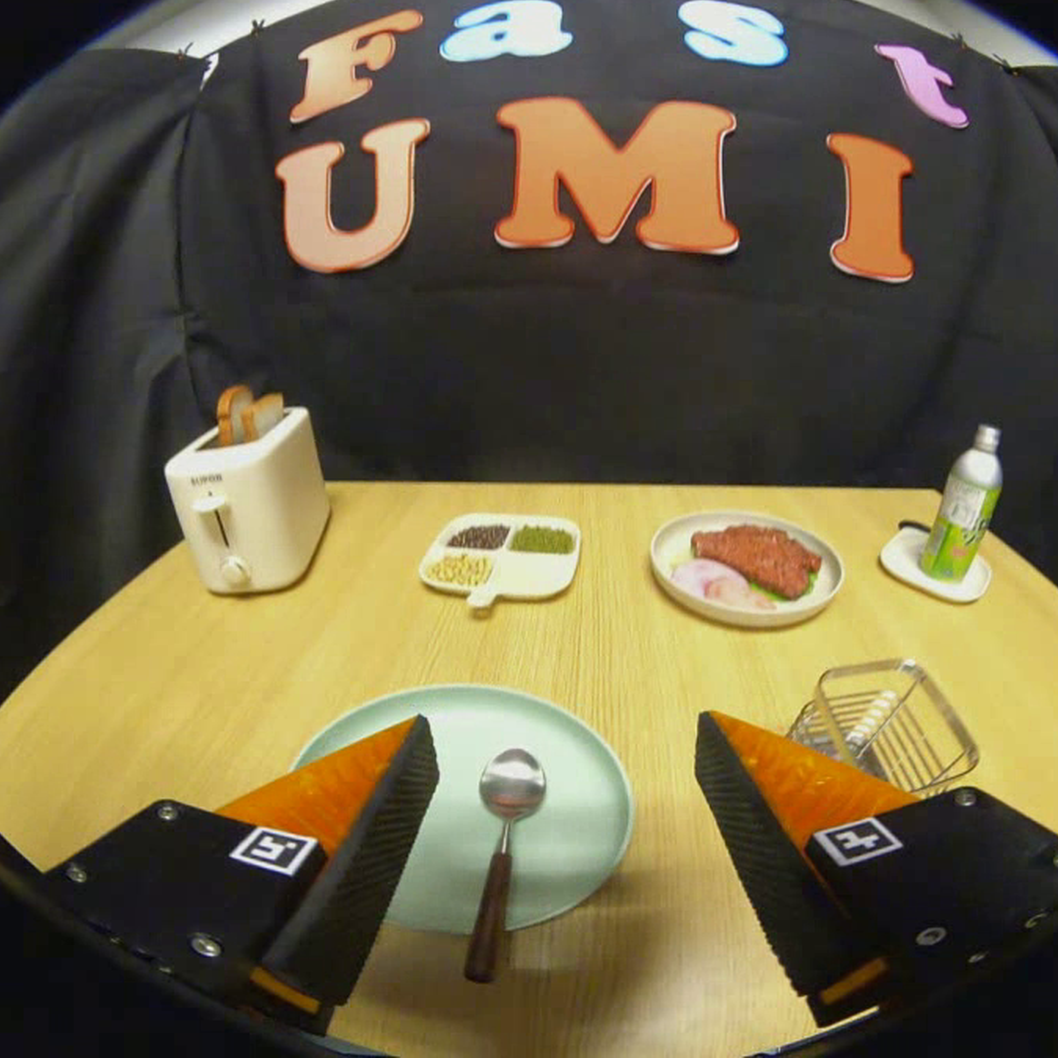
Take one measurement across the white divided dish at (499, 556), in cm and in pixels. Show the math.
True size ≈ 16.3 cm
Edges: (423, 558), (578, 566)
Size in pixels = √((578 - 423)² + (566 - 558)²) = 155 px
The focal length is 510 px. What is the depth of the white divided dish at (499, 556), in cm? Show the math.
Distance = focal length × true size / size in pixels = 510 × 16.3 / 155 = 53.6 cm
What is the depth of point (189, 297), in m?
0.747
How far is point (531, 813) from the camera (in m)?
0.253
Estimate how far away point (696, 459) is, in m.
0.794
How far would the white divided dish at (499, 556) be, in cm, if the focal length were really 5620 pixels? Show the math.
Distance = focal length × true size / size in pixels = 5620 × 16.3 / 155 = 591.0 cm
